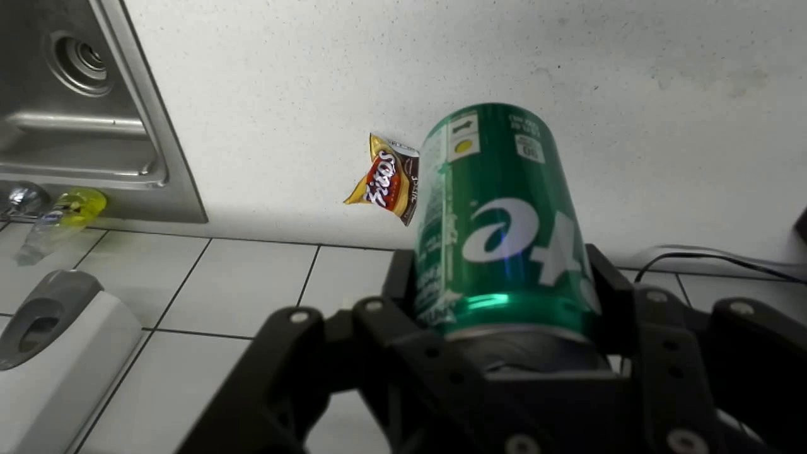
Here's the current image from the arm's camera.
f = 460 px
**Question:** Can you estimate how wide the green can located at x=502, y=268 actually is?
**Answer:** I'd put it at 5.2 cm.

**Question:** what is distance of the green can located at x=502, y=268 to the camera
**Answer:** I'd say 12.7 cm.

